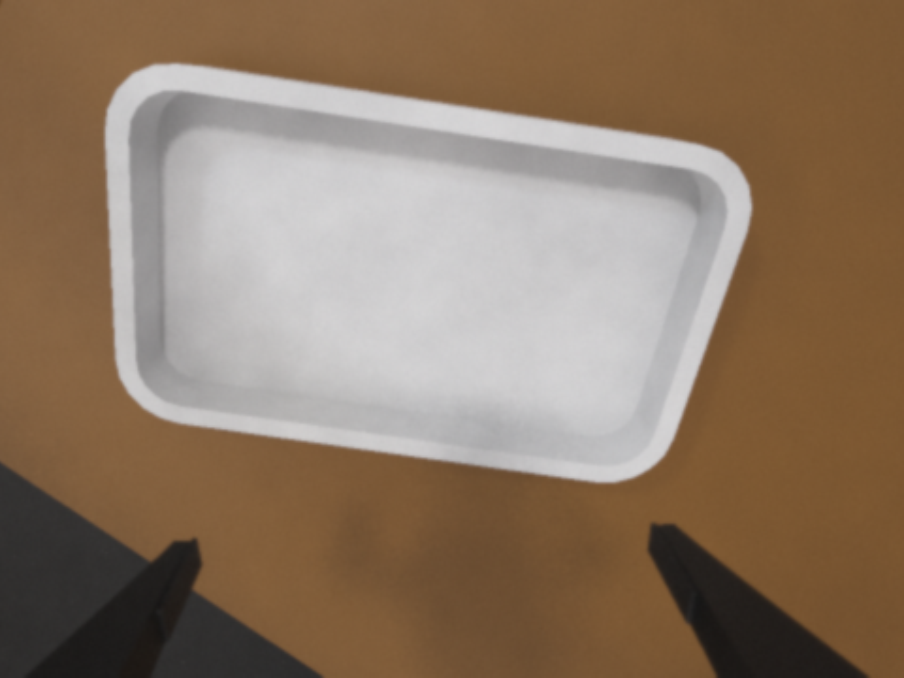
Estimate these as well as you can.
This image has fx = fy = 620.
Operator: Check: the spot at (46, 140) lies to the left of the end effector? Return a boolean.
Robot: true
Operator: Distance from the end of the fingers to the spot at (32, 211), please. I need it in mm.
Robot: ~214 millimetres
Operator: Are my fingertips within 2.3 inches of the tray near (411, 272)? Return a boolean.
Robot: false
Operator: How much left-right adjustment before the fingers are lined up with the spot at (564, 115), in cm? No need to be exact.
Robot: right: 5 centimetres
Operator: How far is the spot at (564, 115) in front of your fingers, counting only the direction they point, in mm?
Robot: ~144 millimetres
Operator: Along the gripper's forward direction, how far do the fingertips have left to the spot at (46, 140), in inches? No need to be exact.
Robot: ~6 inches
